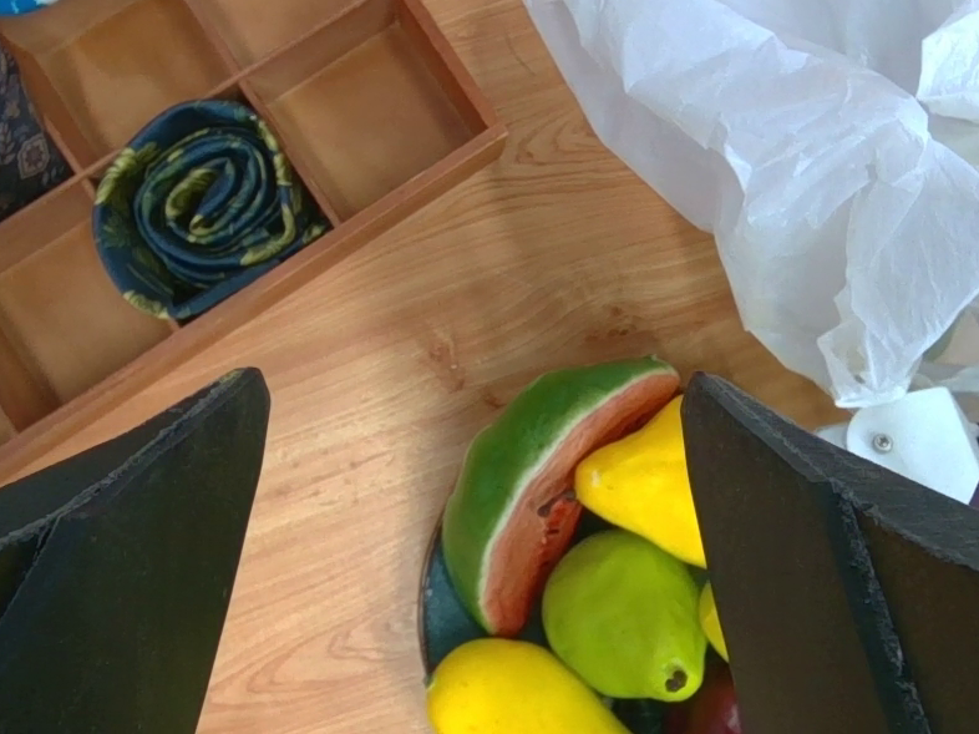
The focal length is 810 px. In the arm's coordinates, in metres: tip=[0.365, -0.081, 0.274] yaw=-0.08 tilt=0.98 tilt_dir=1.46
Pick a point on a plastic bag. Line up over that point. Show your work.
Plastic bag: at (719, 19)
Going straight down, the gripper lands at: (458, 386)
Offset right in the picture ≈ 0.092 m
Offset up in the picture ≈ 0.134 m
Picture right, in the arm's axes = (cos(yaw), sin(yaw)) = (cos(-0.08), sin(-0.08)) = (0.997, -0.080)
Picture up, in the arm's axes = (-sin(yaw), cos(yaw)) = (0.080, 0.997)
Move = offset right · picture right + offset up · picture up = 0.092 · (0.997, -0.080) + 0.134 · (0.080, 0.997) = (0.102, 0.126) m
Target = tip + move = (0.365, -0.081) + (0.102, 0.126) = (0.467, 0.045) m
Length of the move = √(0.102² + 0.126²) = 0.162 m
Lined up already (within 0.02 m)? 0.162 ≥ 0.02, so no
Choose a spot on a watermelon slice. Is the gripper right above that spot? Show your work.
Watermelon slice: at (586, 405)
Going straight down, the gripper lands at: (458, 386)
Offset right in the picture ≈ 0.054 m
Offset up in the picture ≈ -0.008 m
Picture right, in the arm's axes = (cos(yaw), sin(yaw)) = (cos(-0.08), sin(-0.08)) = (0.997, -0.080)
Picture up, in the arm's axes = (-sin(yaw), cos(yaw)) = (0.080, 0.997)
Move = offset right · picture right + offset up · picture up = 0.054 · (0.997, -0.080) + (-0.008) · (0.080, 0.997) = (0.053, -0.012) m
Target = tip + move = (0.365, -0.081) + (0.053, -0.012) = (0.418, -0.093) m
Length of the move = √(0.053² + (-0.012)²) = 0.054 m
Lined up (within 0.02 m)? 0.054 ≥ 0.02, so no
